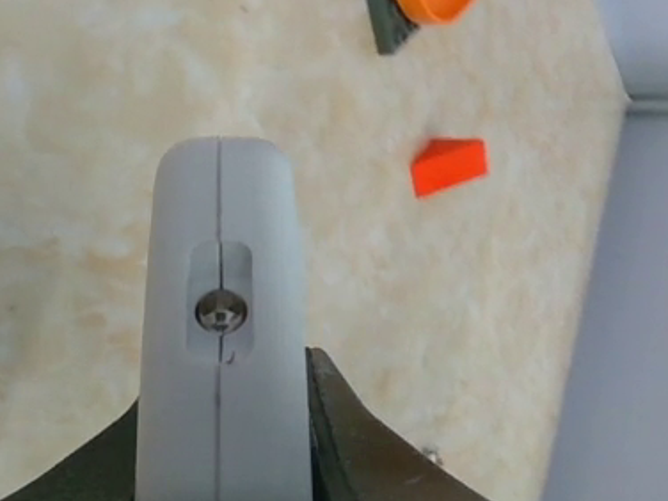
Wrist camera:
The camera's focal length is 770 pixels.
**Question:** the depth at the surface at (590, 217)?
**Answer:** 85.9cm.

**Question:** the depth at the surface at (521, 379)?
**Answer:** 72.4cm.

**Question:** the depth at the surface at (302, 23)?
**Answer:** 36.9cm.

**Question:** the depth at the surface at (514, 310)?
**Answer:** 68.1cm.

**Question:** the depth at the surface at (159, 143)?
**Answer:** 29.7cm.

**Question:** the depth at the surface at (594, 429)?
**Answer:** 87.3cm.

